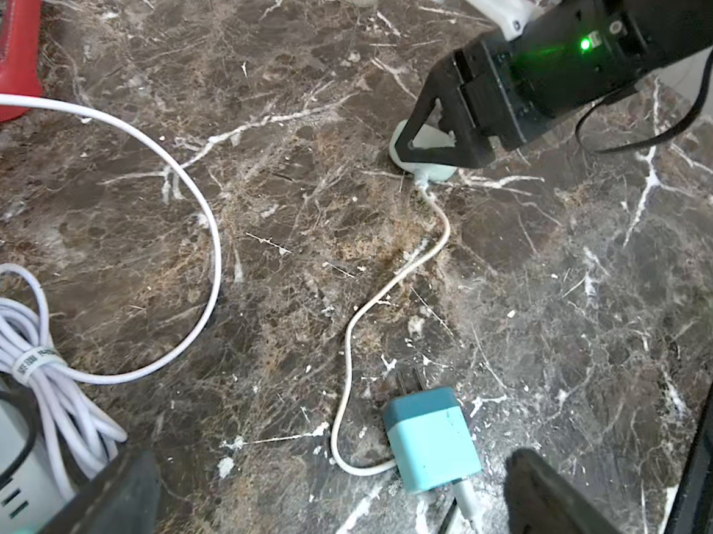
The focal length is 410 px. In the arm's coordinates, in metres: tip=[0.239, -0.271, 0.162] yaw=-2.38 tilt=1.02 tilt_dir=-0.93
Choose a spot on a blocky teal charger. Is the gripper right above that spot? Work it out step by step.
Blocky teal charger: pixel (435, 438)
Going straight down, the gripper lands at: (275, 489)
Offset right in the picture ≈ 0.084 m
Offset up in the picture ≈ 0.023 m
Picture right, in the arm's axes = (cos(yaw), sin(yaw)) = (cos(-2.38), sin(-2.38)) = (-0.724, -0.690)
Picture up, in the arm's axes = (-sin(yaw), cos(yaw)) = (0.690, -0.724)
Move = offset right × picture right + offset up × picture up = 0.084 × (-0.724, -0.690) + 0.023 × (0.690, -0.724) = (-0.045, -0.075) m
Target = tip + move = (0.239, -0.271) + (-0.045, -0.075) = (0.194, -0.346) m
Distance to move = √((-0.045)² + (-0.075)²) = 0.087 m
Lined up (within 0.02 m)? 0.087 ≥ 0.02, so no
